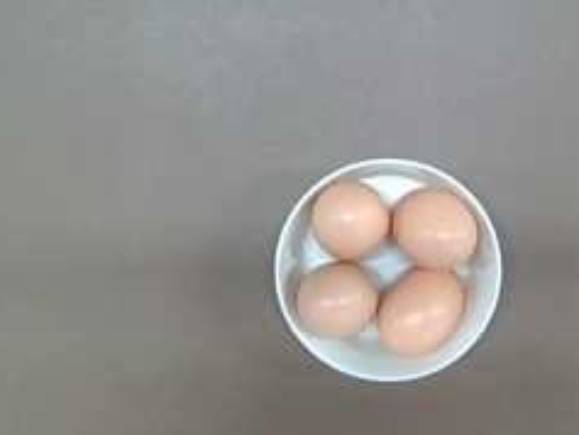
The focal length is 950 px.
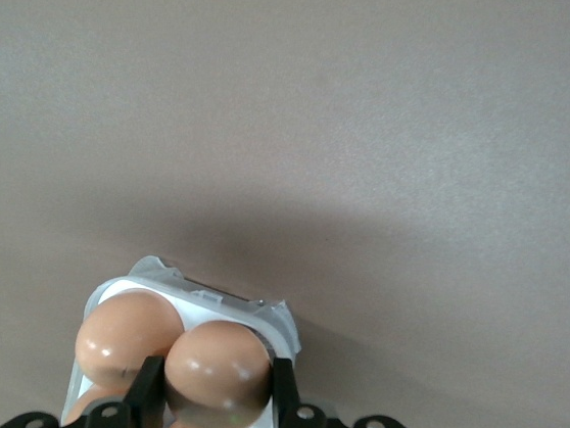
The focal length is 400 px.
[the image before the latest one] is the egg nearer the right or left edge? Right.
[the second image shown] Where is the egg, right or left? Left.
